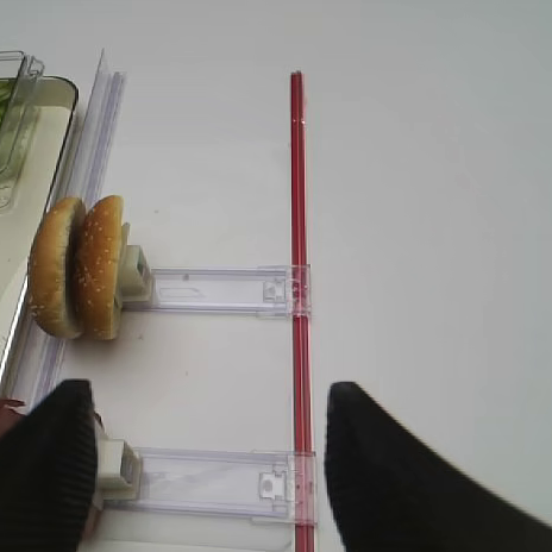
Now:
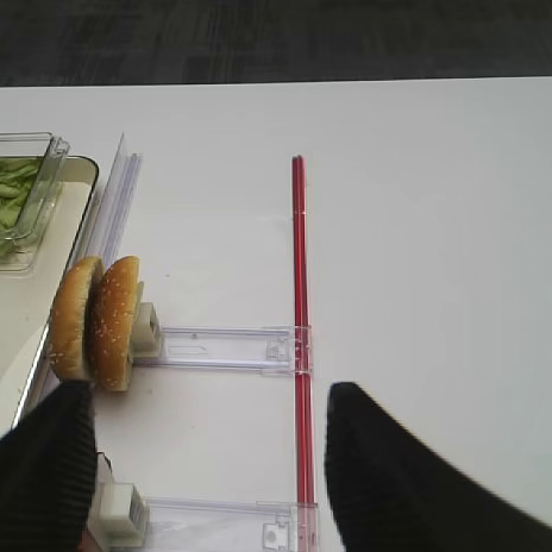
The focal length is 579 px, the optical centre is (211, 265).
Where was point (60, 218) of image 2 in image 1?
[38, 147]
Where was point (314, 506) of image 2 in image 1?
[312, 454]
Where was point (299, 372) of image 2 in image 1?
[296, 315]
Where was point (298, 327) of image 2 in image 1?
[295, 266]
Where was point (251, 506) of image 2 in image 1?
[247, 454]
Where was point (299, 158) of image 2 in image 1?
[298, 75]
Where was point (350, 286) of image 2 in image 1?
[352, 219]
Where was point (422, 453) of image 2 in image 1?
on the gripper
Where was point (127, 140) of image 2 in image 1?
[108, 58]
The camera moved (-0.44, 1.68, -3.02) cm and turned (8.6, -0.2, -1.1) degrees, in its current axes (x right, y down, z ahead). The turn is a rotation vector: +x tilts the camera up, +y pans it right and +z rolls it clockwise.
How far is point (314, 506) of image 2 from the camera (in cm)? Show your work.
Match in image 1: (312, 454)
Lens distortion: small
With the camera's turn undone = (312, 454) rotated by (-8.6, 0.2, 1.1) degrees = (316, 558)
Shift in y = 558 - 506 = 52 px
Pixels from centre = 558 - 265 = 293 px
Depth = (focal length * move down - pixels from centre * move ahead) / shift = (579 * 1.68 - 293 * (-3.02)) / 52 = (972.72 - (-884.86)) / 52 = 1857.58 / 52 = 35.7 cm
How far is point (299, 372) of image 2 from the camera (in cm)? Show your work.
Match in image 1: (296, 315)
Lens distortion: small
With the camera's turn undone = (296, 315) rotated by (-8.6, 0.2, 1.1) degrees = (298, 406)
Shift in y = 406 - 372 = 34 px
Pixels from centre = 406 - 265 = 141 px
Depth = (focal length * move down - pixels from centre * move ahead) / shift = (579 * 1.68 - 141 * (-3.02)) / 34 = (972.72 - (-425.82)) / 34 = 1398.54 / 34 = 41.1 cm
